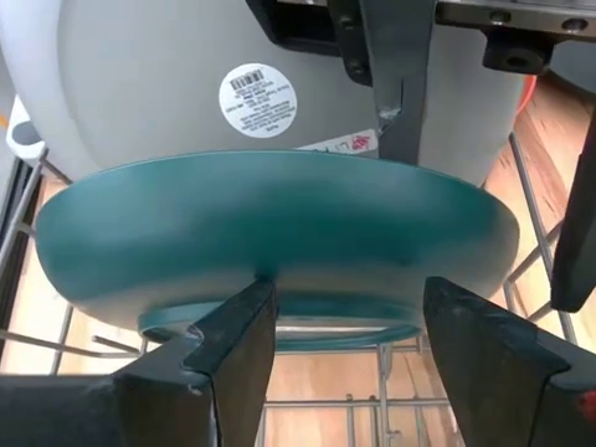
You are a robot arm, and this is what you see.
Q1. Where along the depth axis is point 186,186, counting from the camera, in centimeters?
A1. 9.9

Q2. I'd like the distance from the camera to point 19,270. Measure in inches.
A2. 15.6

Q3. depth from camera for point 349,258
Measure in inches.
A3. 4.2

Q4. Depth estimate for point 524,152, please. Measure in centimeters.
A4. 32.9

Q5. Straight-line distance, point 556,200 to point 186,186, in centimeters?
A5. 30.9

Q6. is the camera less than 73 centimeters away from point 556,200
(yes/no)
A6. Yes

